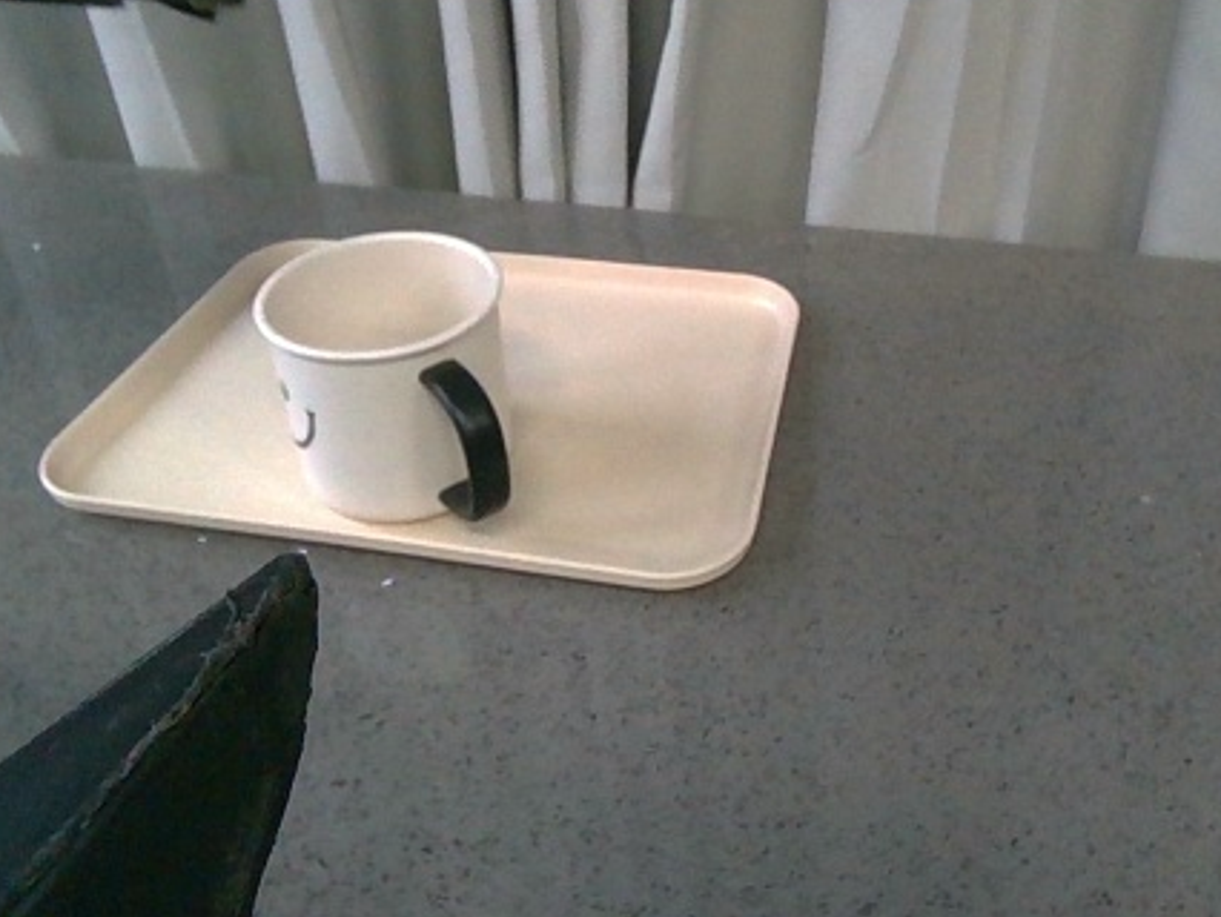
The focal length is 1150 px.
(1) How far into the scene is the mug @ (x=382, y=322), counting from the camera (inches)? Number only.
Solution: 18.6
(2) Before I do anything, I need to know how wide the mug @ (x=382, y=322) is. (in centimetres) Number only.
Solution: 8.4
